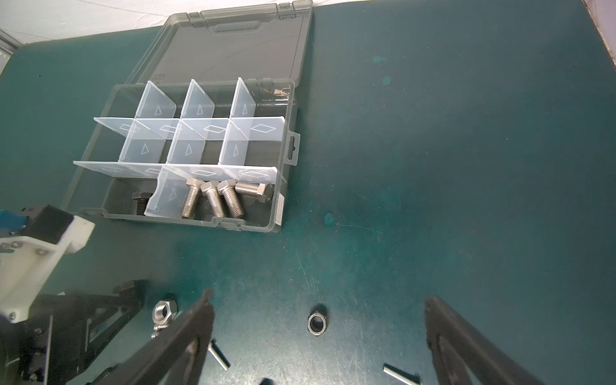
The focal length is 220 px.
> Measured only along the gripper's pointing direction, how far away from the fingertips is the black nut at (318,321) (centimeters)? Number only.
9.5
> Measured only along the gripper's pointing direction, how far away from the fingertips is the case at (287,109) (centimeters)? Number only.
24.1
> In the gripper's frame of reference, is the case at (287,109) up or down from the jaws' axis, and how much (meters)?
0.043 up
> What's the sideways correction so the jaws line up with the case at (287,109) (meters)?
0.035 to the left
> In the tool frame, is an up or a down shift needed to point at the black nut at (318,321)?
down
